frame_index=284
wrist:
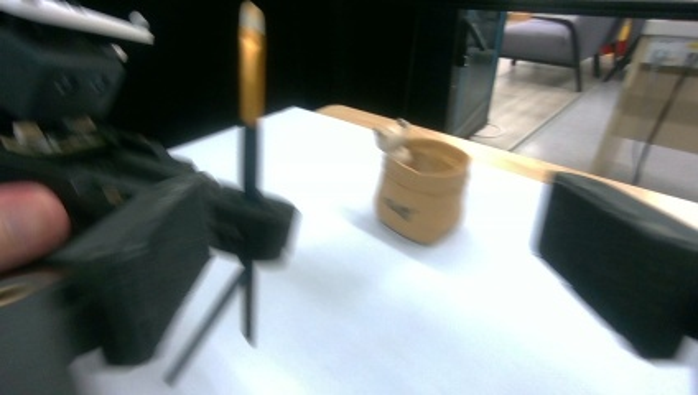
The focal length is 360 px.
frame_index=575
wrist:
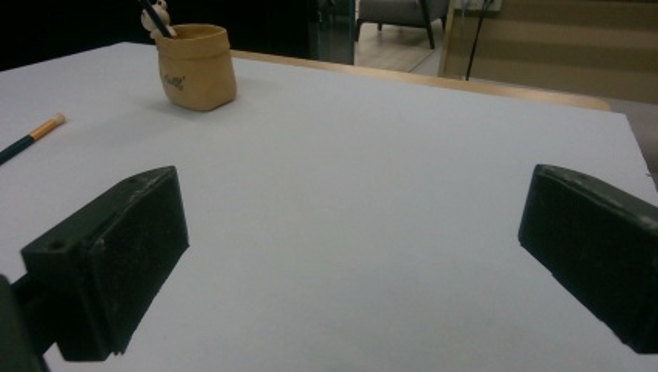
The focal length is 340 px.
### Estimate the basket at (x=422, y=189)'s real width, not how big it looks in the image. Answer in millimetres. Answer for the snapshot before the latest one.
73 millimetres.

